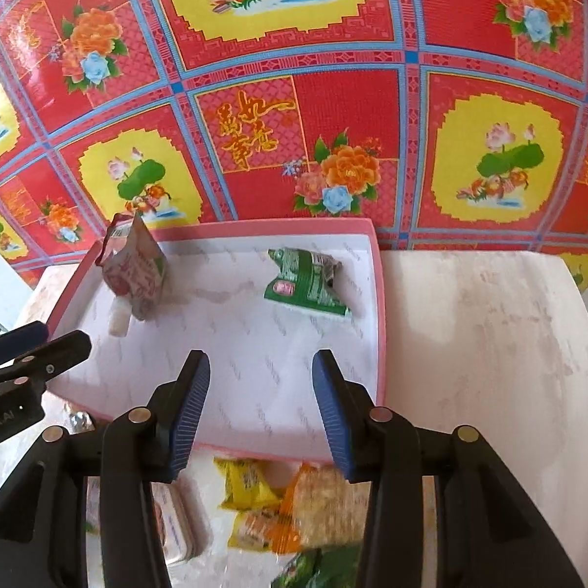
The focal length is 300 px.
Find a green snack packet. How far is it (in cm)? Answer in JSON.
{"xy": [304, 281], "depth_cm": 18.5}
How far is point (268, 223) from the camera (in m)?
0.243
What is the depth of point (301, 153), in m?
0.192
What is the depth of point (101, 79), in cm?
15.7
